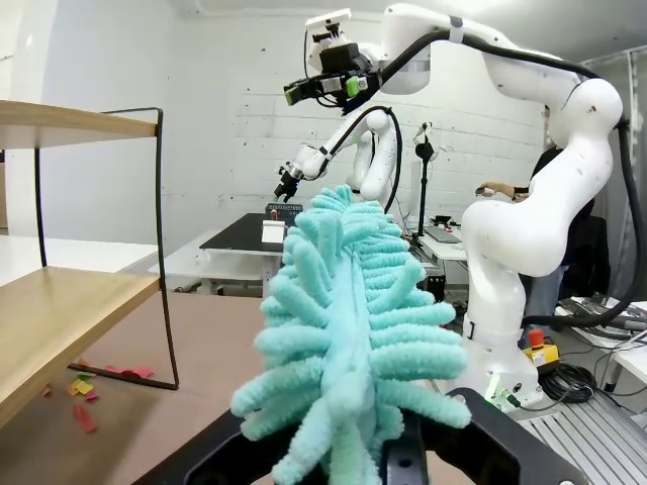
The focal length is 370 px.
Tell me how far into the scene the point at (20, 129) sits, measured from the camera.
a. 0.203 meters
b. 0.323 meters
a
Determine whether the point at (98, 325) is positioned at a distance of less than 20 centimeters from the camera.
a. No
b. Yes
a
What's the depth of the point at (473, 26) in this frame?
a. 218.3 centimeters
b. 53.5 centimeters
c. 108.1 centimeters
b
